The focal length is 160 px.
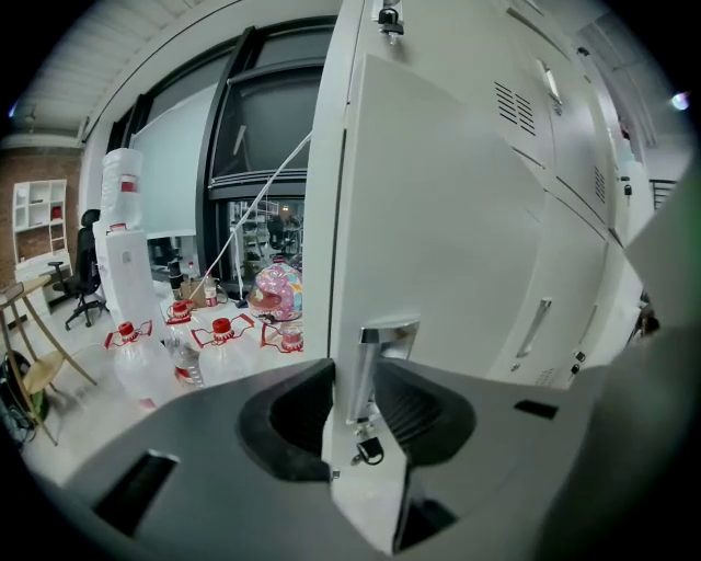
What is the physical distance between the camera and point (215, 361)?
16.72 inches

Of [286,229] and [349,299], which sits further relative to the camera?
[286,229]

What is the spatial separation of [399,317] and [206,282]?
1.01m

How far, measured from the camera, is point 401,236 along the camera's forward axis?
0.09m

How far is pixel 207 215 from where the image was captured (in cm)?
82.2

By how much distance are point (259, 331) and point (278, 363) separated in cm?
16.4

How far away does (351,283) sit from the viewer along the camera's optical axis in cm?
9.1

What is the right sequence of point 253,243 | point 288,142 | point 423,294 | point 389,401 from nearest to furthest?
point 389,401, point 423,294, point 288,142, point 253,243

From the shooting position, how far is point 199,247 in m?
0.84

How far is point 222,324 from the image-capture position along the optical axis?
0.48 meters

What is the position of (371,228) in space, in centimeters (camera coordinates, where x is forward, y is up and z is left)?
(8.5, 2.7, -1.1)

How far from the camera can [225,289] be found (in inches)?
37.00

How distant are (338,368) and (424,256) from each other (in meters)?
0.09

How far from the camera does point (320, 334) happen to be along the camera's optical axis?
0.622ft

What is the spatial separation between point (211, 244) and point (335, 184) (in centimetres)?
120.3

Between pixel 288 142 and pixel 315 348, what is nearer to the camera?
pixel 315 348

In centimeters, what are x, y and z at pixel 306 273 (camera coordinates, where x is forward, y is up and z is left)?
(16.8, 0.7, 4.7)

